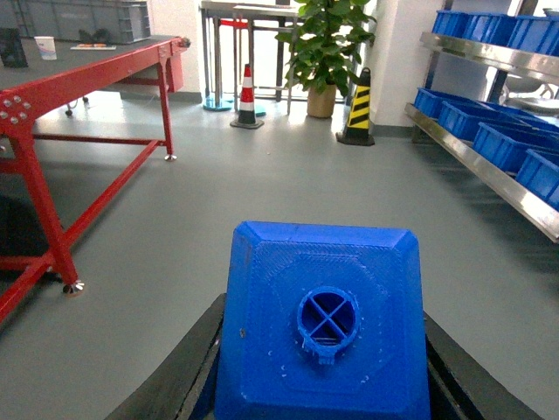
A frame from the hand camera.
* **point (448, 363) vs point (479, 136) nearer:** Point (448, 363).
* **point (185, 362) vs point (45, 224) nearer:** Point (185, 362).
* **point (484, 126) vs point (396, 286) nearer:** Point (396, 286).
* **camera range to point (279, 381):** 6 cm.
